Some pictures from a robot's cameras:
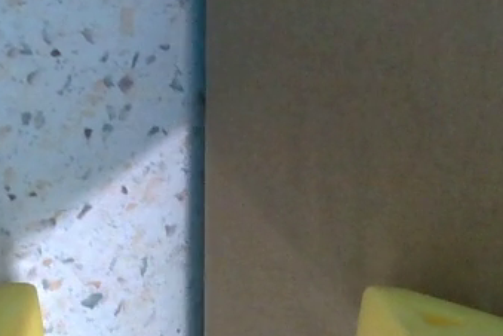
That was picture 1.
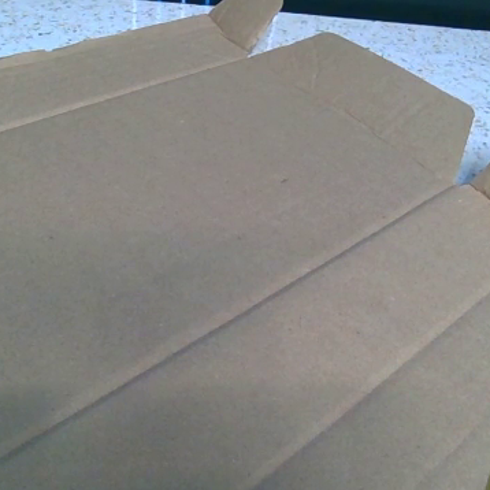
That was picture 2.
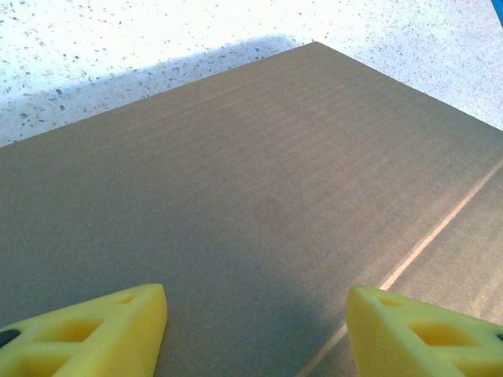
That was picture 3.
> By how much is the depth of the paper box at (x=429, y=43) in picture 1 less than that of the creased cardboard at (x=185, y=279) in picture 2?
0.128 m
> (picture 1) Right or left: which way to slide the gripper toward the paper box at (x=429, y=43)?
right
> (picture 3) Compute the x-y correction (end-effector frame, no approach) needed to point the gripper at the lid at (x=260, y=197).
0.001 m right, 0.009 m up
